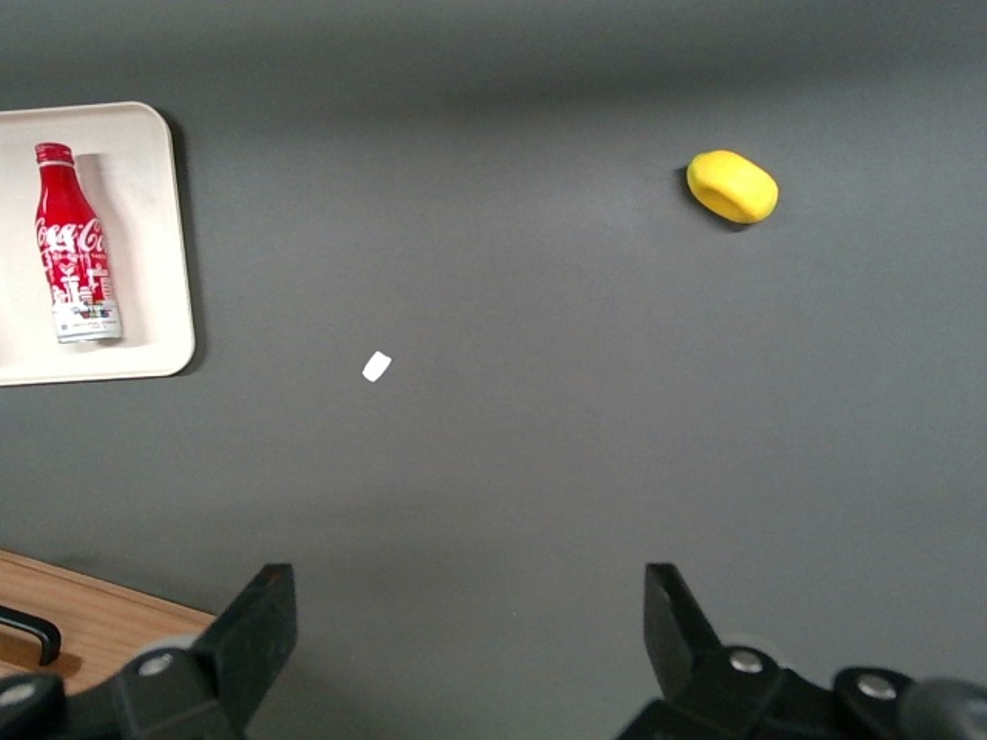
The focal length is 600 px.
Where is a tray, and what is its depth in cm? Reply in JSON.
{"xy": [154, 262], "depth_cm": 59.6}
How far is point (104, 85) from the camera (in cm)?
58.1
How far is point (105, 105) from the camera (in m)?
0.578
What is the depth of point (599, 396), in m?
0.591
